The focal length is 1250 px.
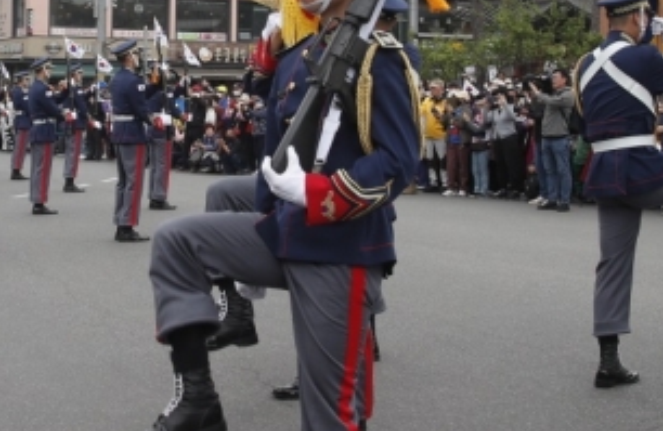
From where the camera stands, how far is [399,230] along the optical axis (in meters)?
14.0

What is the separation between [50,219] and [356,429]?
11852mm

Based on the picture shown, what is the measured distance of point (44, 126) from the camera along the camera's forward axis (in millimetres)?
17402

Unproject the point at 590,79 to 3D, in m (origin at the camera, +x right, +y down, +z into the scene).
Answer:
(1.40, -0.74, 6.77)

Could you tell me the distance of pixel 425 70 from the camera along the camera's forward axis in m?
29.3

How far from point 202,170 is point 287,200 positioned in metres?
23.4

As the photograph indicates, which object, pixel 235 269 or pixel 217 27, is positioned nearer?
pixel 235 269

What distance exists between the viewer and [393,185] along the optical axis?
3.80 meters

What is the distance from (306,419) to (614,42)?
3.54 metres

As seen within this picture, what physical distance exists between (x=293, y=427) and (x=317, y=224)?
218cm

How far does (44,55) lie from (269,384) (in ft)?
176

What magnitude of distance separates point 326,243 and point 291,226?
0.12 m

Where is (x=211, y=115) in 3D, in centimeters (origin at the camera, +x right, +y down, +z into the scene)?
(-259, -214, 2676)

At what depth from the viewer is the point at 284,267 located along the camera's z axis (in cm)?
398

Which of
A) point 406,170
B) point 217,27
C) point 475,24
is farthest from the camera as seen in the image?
point 217,27

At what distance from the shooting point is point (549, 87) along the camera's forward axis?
18.1 meters

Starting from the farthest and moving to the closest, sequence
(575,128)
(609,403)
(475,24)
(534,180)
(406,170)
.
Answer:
(475,24)
(534,180)
(575,128)
(609,403)
(406,170)

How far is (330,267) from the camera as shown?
3.88 meters

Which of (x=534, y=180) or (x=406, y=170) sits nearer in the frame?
(x=406, y=170)

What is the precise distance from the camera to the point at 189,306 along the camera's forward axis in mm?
3929

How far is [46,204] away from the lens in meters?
16.5

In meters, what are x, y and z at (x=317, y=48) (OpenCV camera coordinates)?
(-0.05, -0.56, 4.18)

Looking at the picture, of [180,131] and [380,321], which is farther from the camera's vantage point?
[180,131]
